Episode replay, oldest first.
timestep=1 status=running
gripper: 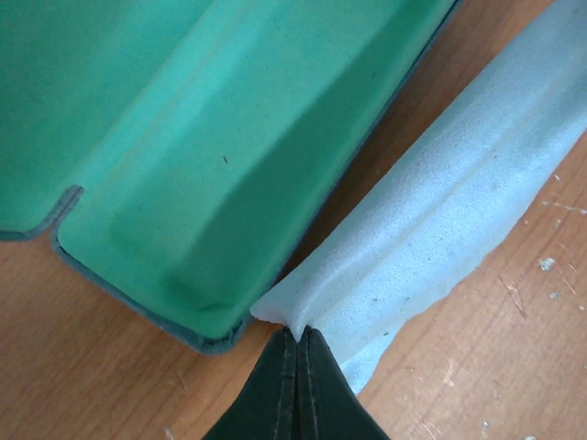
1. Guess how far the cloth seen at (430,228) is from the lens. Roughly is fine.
110 mm
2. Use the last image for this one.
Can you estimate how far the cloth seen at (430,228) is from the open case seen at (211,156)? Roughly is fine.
79 mm
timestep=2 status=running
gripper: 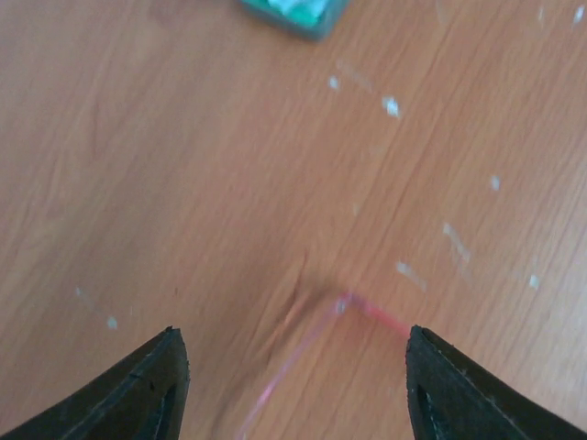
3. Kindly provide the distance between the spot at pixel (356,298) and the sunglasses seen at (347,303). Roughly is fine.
6 mm
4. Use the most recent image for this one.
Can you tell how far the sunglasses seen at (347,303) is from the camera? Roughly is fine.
198 mm
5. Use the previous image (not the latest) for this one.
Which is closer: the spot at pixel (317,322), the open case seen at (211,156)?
the spot at pixel (317,322)
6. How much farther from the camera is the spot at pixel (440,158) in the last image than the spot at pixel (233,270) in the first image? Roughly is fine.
73 mm
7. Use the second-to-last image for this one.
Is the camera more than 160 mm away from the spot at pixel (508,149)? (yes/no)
no
